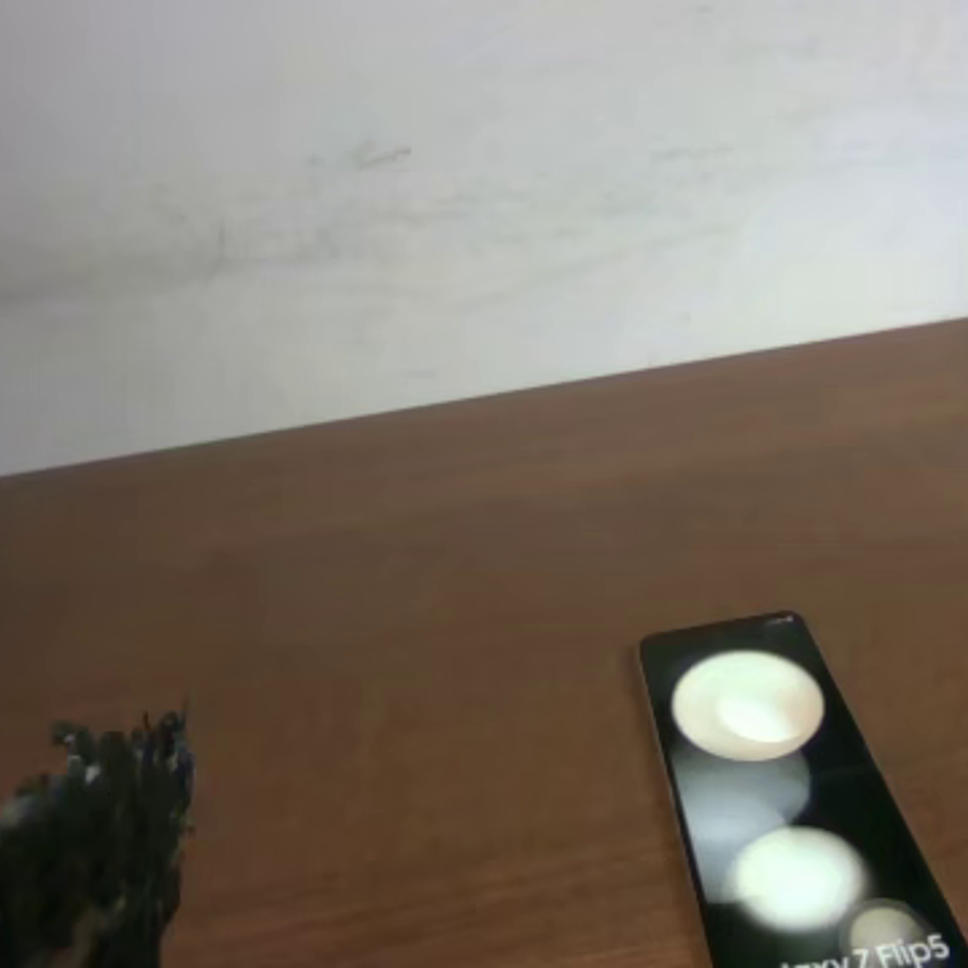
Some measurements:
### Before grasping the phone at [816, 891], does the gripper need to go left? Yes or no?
No

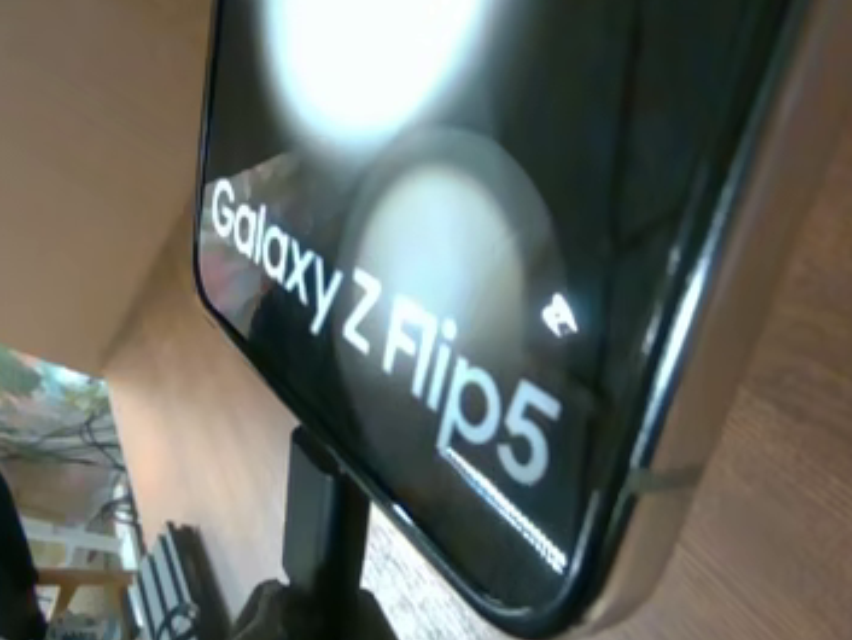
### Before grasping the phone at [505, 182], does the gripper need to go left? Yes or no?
No

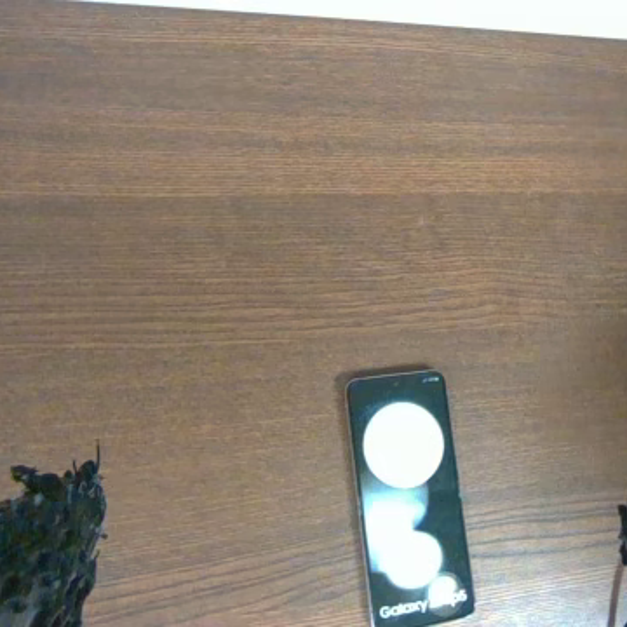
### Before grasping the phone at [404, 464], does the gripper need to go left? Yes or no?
No

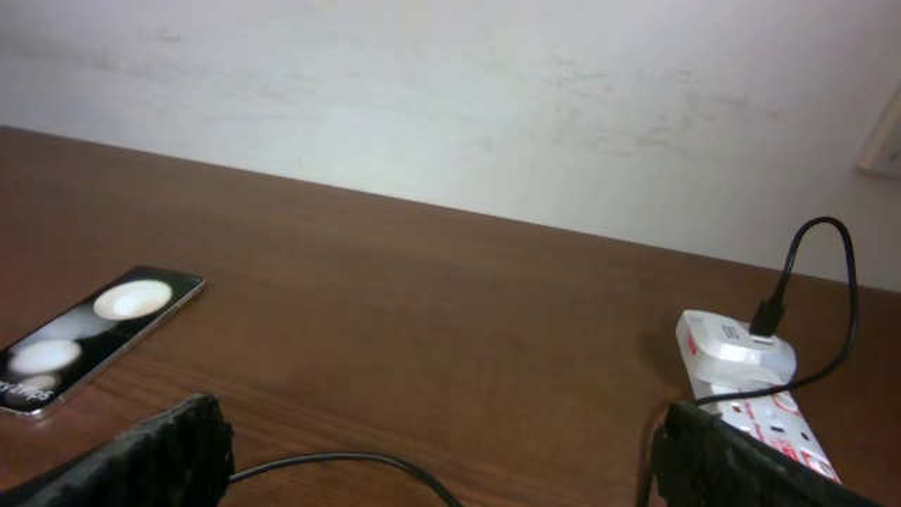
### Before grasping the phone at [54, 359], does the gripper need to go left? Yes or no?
Yes

